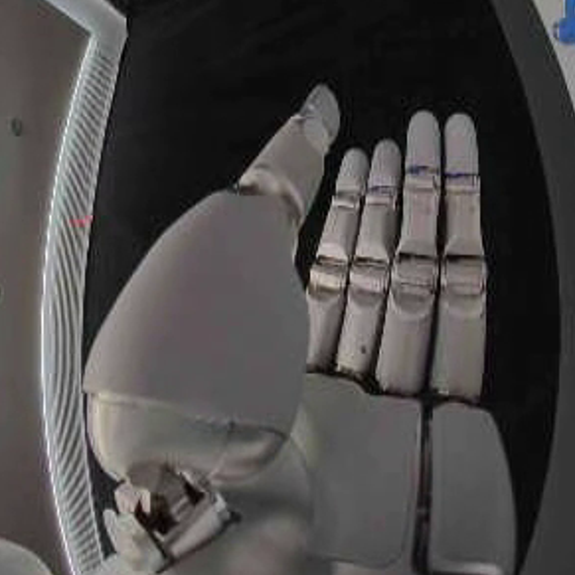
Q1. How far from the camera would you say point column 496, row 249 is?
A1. approx. 49.3cm

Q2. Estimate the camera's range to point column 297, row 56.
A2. approx. 73.0cm

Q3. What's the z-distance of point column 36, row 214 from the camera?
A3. approx. 103.3cm

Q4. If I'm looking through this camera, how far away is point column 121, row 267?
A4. approx. 115.9cm

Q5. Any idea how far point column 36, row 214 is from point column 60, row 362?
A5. approx. 68.3cm

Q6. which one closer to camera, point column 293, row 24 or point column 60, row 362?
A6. point column 293, row 24

